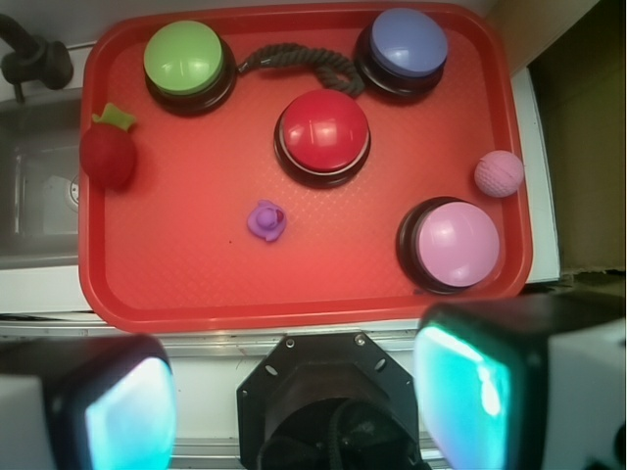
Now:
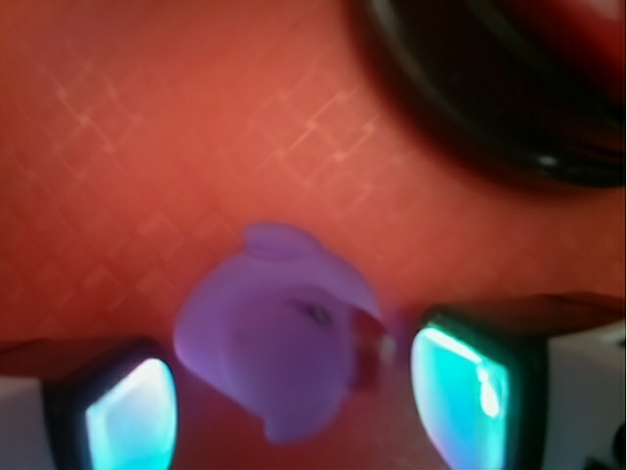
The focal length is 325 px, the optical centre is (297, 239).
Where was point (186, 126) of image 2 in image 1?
[244, 181]
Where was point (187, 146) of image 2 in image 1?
[245, 185]
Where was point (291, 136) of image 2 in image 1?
[267, 181]
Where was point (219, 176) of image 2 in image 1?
[252, 191]
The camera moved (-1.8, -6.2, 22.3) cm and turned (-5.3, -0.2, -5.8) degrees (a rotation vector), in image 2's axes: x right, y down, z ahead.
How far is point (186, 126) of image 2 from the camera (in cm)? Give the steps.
Same point in image 1: (244, 181)
Lens distortion: small
With the camera's turn undone = (244, 181) rotated by (5.3, 0.2, 5.8) degrees = (252, 144)
Shift in x = 252 − 186 = 66 px
Pixels from centre = 252 − 297 = -45 px
Depth = (focal length × move right − pixels from centre × move ahead) ÷ shift = (325 × (-1.8) − (-45) × 22.3) ÷ 66 = (-585 − (-1003.5)) ÷ 66 = 418.5 ÷ 66 = 6.3 cm
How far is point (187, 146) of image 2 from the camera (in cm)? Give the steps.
Same point in image 1: (245, 185)
Lens distortion: small
With the camera's turn undone = (245, 185) rotated by (5.3, 0.2, 5.8) degrees = (252, 149)
Shift in x = 252 − 187 = 65 px
Pixels from centre = 252 − 297 = -45 px
Depth = (focal length × move right − pixels from centre × move ahead) ÷ shift = (325 × (-1.8) − (-45) × 22.3) ÷ 65 = (-585 − (-1003.5)) ÷ 65 = 418.5 ÷ 65 = 6.4 cm
